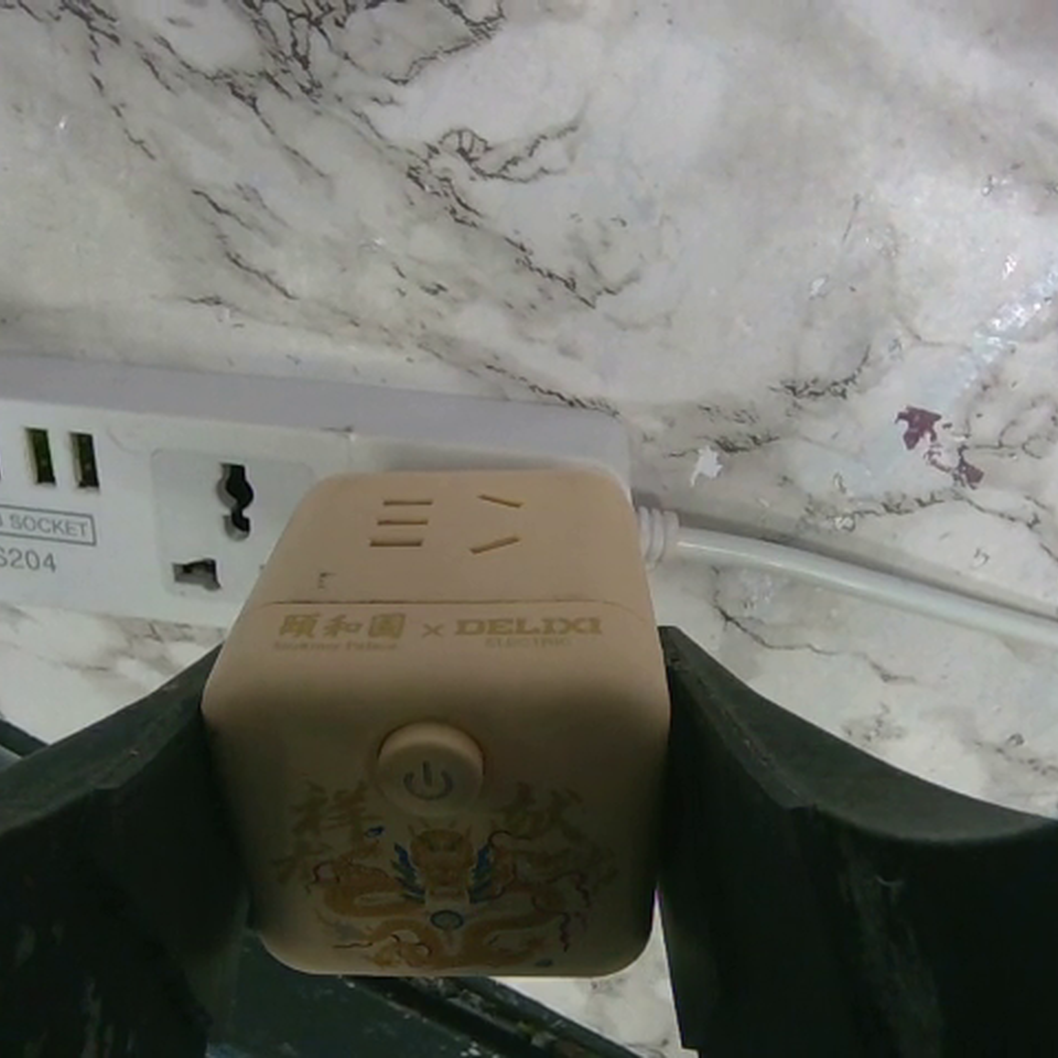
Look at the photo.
If I poke the white power strip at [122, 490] on its right side, will it slide toward the centre of the photo?
no
Going sideways from the right border of the picture to the beige cube adapter, would the path cross the white power strip's horizontal position?
no
A laser rangefinder at the camera fires one pulse that strikes both the white power strip and the beige cube adapter. Does the reflection off the white power strip come back later?
yes
If the beige cube adapter and the white power strip were towed in a line straight toward the camera, would the white power strip be in front?
no
